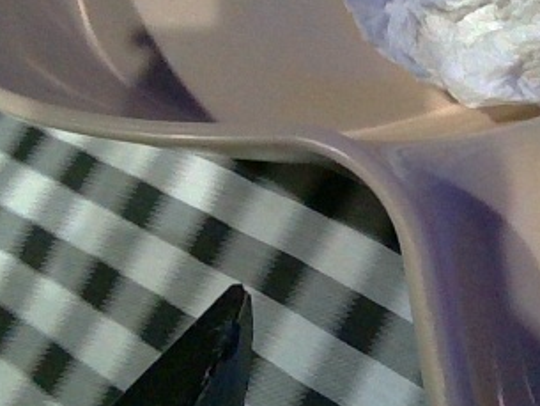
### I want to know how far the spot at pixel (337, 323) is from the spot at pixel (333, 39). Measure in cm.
6.5 centimetres

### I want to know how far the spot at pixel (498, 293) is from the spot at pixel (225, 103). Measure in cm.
9.4 centimetres

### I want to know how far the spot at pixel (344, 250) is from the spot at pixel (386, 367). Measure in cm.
2.9 centimetres

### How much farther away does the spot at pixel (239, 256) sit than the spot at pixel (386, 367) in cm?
2.4 centimetres

